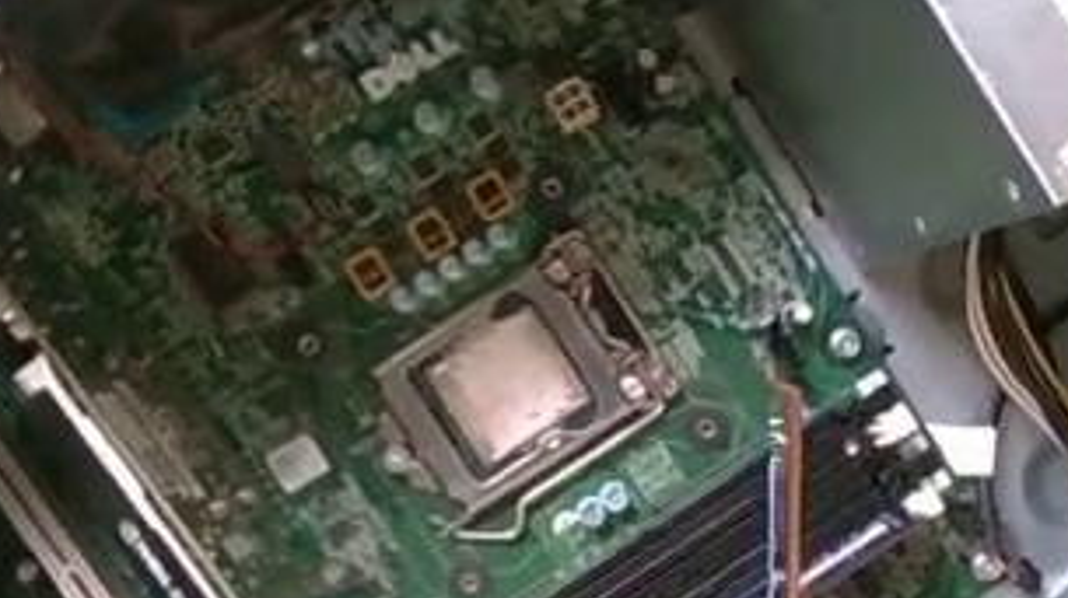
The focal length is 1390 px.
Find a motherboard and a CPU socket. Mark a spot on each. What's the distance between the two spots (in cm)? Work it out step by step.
Motherboard: at (295, 421), depth ~ 35.9 cm
CPU socket: at (544, 372), depth ~ 35.9 cm
Gap in the image plane ~ 6.6 cm
Depth gap = 35.9 - 35.9 = 0.0 cm
Total distance = sqrt(gap in the image plane**2 + depth gap**2) = sqrt(6.6**2 + 0.0**2) = 6.6 cm
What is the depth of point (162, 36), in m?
0.27
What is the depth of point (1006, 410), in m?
0.39
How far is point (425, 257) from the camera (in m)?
0.35
